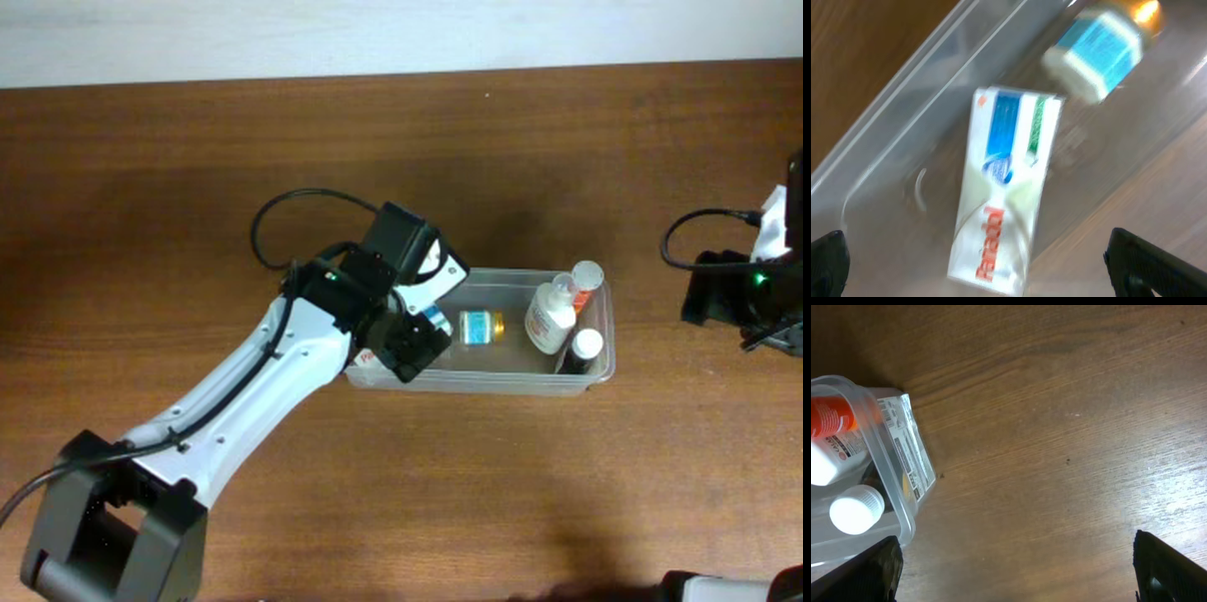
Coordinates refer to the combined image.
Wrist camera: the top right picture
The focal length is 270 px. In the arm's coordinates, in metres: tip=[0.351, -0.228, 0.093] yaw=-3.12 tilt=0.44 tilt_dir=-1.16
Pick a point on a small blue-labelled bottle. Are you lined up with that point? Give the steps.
Small blue-labelled bottle: pixel (1099, 53)
Spot straight below the gripper: (997, 201)
Error right in the picture ≈ 0.052 m
Error up in the picture ≈ 0.082 m
Picture right, in the arm's axes = (cos(yaw), sin(yaw)) = (cos(-3.12), sin(-3.12)) = (-1.000, -0.022)
Picture up, in the arm's axes = (-sin(yaw), cos(yaw)) = (0.022, -1.000)
Move = error right × picture right + error up × picture up = 0.052 × (-1.000, -0.022) + 0.082 × (0.022, -1.000) = (-0.050, -0.083) m
Target = tip + move = (0.351, -0.228) + (-0.050, -0.083) = (0.301, -0.311) m
Length of the move = √((-0.050)² + (-0.083)²) = 0.097 m
Lined up (within 0.02 m)? 0.097 ≥ 0.02, so no
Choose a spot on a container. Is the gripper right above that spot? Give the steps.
Container: pixel (864, 141)
Spot straight below the gripper: (997, 201)
Error right in the picture ≈ -0.110 m
Error up in the picture ≈ 0.032 m
Picture right, in the arm's axes = (cos(yaw), sin(yaw)) = (cos(-3.12), sin(-3.12)) = (-1.000, -0.022)
Picture up, in the arm's axes = (-sin(yaw), cos(yaw)) = (0.022, -1.000)
Move = error right × picture right + error up × picture up = -0.110 × (-1.000, -0.022) + 0.032 × (0.022, -1.000) = (0.111, -0.030) m
Target = tip + move = (0.351, -0.228) + (0.111, -0.030) = (0.462, -0.258) m
Length of the move = √(0.111² + (-0.030)²) = 0.115 m
Lined up (within 0.02 m)? 0.115 ≥ 0.02, so no
